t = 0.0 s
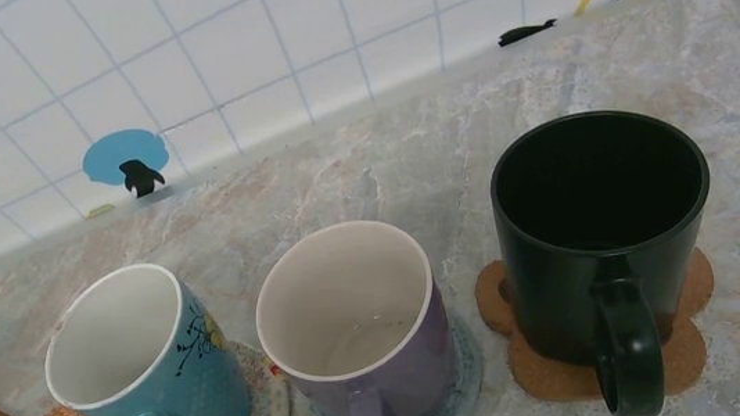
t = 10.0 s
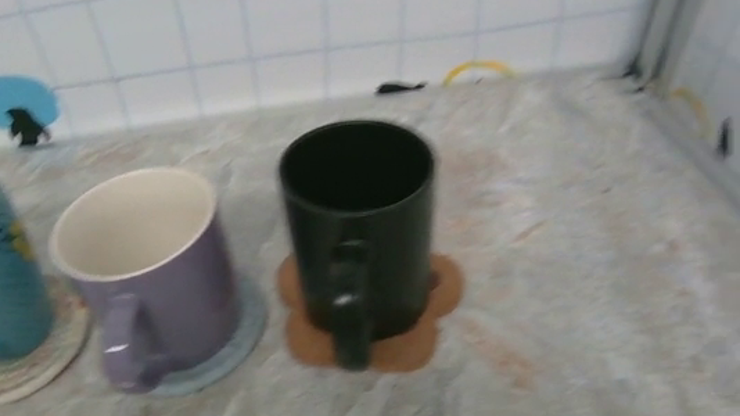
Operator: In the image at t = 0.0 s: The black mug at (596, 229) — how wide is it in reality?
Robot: ~7.6 cm
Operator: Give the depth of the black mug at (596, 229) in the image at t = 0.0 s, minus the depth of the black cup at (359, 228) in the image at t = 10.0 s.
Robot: 4.4 cm
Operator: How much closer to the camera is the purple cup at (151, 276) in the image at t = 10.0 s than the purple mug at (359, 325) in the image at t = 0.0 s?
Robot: 7.5 cm
